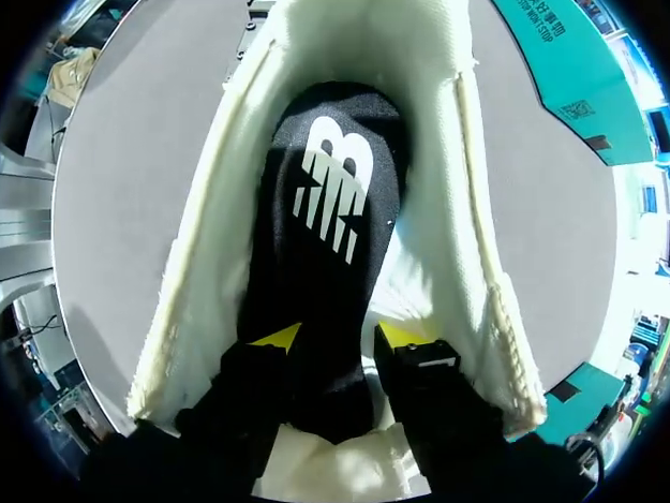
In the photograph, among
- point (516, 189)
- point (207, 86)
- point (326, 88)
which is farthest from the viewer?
point (516, 189)

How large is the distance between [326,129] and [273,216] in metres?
0.046

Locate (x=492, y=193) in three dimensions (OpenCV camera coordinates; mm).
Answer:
(121, -43, 140)

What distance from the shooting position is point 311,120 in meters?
0.092

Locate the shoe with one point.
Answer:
[453, 210]

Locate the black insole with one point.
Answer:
[326,210]

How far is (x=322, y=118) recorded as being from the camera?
92mm

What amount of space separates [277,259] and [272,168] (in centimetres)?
4.1

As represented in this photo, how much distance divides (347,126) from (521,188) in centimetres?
16.2

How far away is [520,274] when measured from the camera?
149mm

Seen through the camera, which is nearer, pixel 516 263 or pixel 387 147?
pixel 387 147

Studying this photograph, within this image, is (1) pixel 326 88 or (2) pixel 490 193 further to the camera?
(2) pixel 490 193

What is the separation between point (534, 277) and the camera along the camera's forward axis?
15.1cm

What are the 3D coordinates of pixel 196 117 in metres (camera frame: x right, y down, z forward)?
(-0.101, -0.095, 0.120)

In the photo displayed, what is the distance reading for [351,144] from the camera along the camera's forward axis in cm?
9.4

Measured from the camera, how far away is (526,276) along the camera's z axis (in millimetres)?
150

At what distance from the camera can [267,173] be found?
0.095 m

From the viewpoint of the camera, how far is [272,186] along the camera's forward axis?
96mm

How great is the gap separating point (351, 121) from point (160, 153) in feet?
0.466
